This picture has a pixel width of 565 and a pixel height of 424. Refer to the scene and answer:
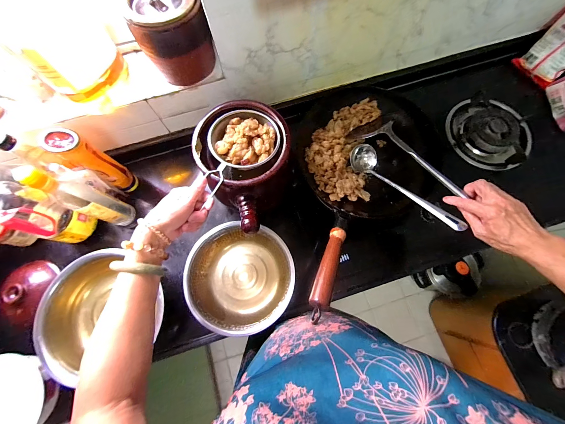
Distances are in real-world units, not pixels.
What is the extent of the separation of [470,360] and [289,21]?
147.0 cm

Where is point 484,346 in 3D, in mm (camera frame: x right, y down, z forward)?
(828, 549, 983)

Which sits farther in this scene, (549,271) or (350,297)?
(350,297)

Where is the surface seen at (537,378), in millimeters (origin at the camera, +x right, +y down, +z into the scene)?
(835, 545, 786)

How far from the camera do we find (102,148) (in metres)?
0.61

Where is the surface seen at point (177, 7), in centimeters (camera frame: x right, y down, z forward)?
(-19.4, -37.9, 44.5)

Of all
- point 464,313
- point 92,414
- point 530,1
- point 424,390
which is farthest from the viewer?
point 464,313

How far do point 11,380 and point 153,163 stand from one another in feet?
2.04

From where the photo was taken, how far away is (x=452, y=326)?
4.272 feet

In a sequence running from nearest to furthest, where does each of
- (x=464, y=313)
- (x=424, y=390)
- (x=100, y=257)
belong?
(x=424, y=390)
(x=100, y=257)
(x=464, y=313)

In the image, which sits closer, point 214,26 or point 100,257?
point 214,26

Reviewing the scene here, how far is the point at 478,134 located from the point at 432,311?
1.14 meters

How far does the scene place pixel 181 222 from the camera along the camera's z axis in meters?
0.39

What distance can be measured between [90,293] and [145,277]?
340 mm

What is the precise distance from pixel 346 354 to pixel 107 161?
61.7cm

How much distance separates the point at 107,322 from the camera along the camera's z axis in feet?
1.03

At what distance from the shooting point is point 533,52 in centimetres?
79.2

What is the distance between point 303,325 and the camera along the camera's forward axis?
38.1 cm

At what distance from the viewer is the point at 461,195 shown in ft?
1.51

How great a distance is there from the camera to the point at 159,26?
43.7cm

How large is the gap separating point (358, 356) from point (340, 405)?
0.06m

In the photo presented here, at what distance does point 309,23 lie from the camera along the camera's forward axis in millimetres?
512

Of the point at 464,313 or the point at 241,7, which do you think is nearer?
the point at 241,7
